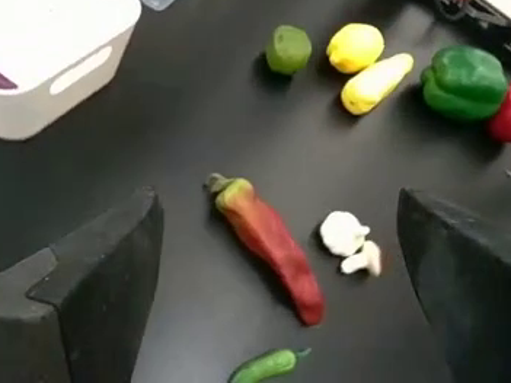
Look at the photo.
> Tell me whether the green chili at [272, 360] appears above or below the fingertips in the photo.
Below.
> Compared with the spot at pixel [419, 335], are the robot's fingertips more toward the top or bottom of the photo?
Top.
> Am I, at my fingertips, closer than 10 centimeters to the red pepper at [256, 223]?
No.
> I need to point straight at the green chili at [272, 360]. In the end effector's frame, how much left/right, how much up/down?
0.013 meters to the right, 0.216 meters down.
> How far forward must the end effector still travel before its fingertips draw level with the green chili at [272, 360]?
0.161 meters.
